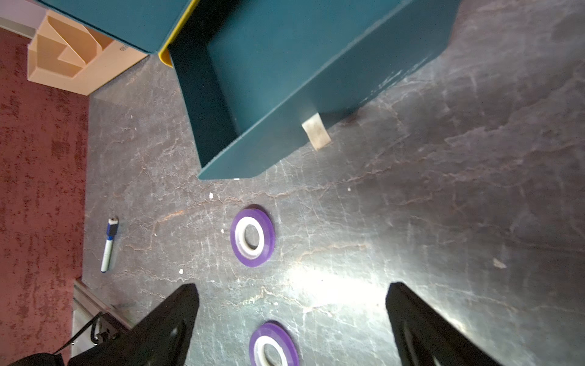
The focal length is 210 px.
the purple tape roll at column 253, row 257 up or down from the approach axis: down
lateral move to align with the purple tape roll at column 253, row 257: left: 37 millimetres
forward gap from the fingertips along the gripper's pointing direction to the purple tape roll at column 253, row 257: 91 millimetres
